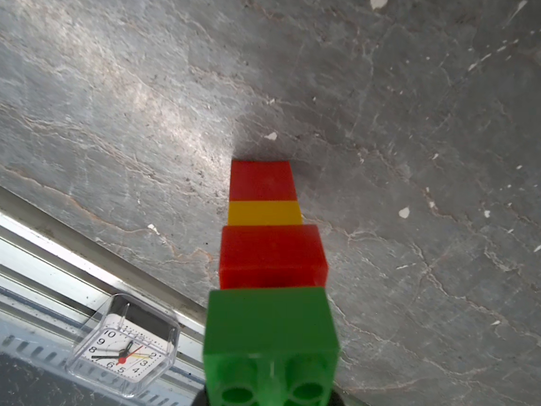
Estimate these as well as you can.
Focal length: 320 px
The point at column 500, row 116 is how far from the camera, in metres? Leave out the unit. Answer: 0.171
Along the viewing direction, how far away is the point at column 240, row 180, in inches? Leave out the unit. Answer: 6.2
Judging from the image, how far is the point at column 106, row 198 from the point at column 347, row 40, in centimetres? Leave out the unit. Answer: 14.8
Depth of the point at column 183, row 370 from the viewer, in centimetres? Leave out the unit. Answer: 27.7
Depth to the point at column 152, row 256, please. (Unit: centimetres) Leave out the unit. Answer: 20.6
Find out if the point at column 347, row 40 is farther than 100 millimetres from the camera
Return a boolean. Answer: true
